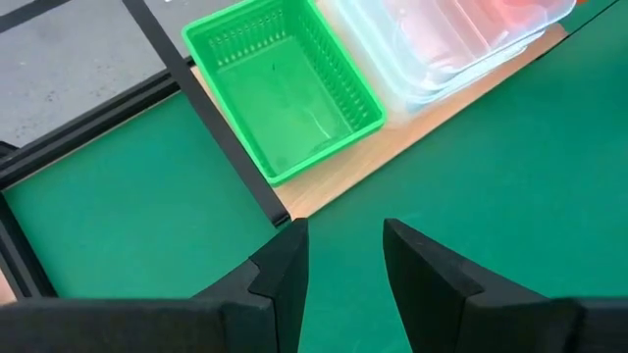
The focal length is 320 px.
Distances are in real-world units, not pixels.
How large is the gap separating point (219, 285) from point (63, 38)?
1.67 m

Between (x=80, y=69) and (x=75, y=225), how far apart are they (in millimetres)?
1228

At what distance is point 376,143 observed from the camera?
319mm

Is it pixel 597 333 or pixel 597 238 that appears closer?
pixel 597 333

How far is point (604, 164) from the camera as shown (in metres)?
0.39

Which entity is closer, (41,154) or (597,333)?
(597,333)

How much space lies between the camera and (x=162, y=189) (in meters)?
0.35

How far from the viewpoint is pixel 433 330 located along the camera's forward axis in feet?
0.23

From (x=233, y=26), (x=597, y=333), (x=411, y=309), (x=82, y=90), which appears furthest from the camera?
(x=82, y=90)

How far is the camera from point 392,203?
14.24 inches

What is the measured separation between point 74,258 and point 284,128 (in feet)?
0.85

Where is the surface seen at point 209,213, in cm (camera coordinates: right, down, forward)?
(-11.7, 3.7, 34.6)

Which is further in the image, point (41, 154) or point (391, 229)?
point (41, 154)

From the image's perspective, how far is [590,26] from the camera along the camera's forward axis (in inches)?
16.88

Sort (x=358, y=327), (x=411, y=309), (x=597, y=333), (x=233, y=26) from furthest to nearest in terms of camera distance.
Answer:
(x=358, y=327)
(x=233, y=26)
(x=411, y=309)
(x=597, y=333)

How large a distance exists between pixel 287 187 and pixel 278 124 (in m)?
0.06

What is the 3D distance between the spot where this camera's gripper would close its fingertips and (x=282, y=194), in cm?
20.2

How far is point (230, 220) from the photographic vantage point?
346 mm

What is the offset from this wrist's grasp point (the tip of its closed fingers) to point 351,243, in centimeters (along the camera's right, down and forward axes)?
(2.9, 5.1, 24.0)

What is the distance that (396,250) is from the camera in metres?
0.09

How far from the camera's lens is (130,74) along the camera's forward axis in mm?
1247

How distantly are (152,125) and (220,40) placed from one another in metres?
0.14

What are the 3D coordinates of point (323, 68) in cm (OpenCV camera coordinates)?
(0.7, -11.0, 31.2)

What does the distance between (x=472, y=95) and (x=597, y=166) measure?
199mm

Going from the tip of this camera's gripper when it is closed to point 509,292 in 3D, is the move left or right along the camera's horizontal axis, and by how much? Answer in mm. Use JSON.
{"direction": "right", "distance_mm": 26}

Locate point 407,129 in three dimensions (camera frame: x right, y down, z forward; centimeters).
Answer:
(9.4, -5.1, 32.6)

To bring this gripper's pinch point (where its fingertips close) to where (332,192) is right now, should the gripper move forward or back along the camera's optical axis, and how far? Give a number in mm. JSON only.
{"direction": "forward", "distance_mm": 196}
